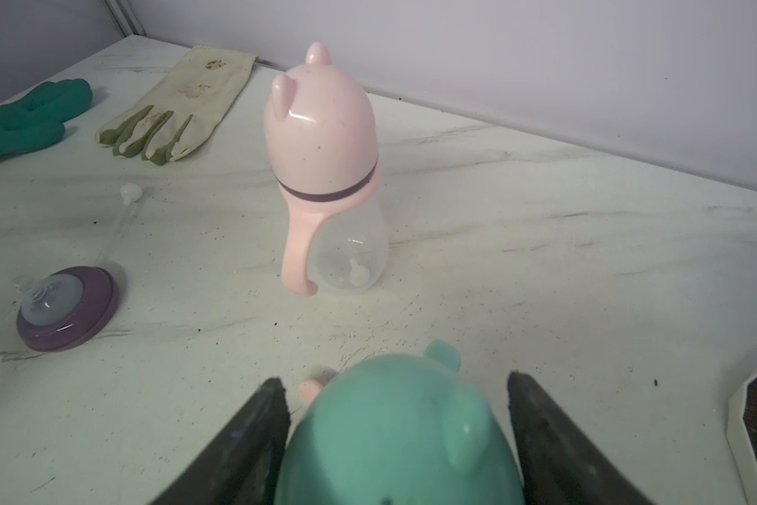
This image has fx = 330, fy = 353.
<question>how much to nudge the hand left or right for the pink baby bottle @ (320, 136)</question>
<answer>4.0 centimeters left, more or less.</answer>
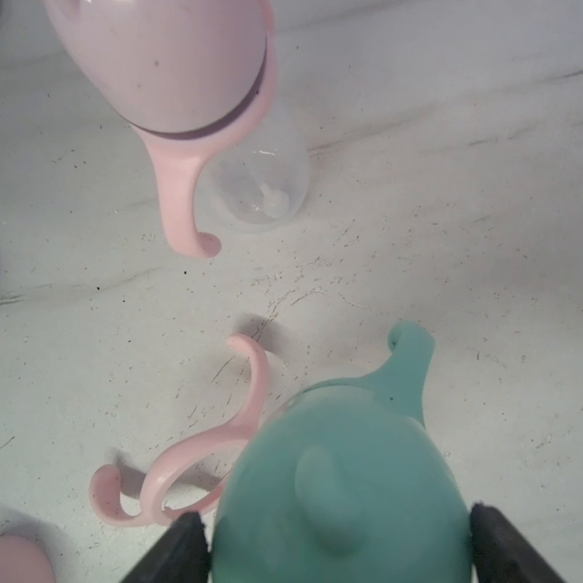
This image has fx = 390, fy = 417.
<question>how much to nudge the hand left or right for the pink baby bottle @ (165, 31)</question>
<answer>5.2 centimeters left, more or less.</answer>
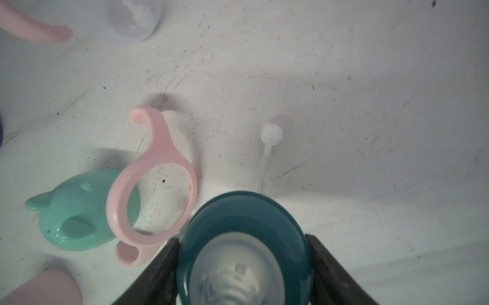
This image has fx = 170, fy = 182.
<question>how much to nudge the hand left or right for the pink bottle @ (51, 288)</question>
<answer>19.5 centimeters left, more or less.</answer>
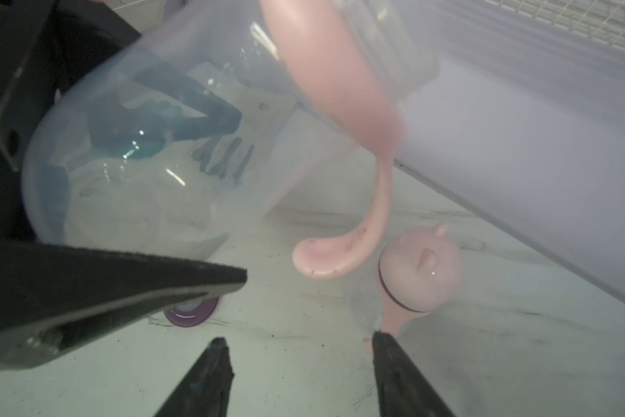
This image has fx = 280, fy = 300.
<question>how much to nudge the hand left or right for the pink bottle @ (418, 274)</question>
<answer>9.7 centimeters right, more or less.</answer>
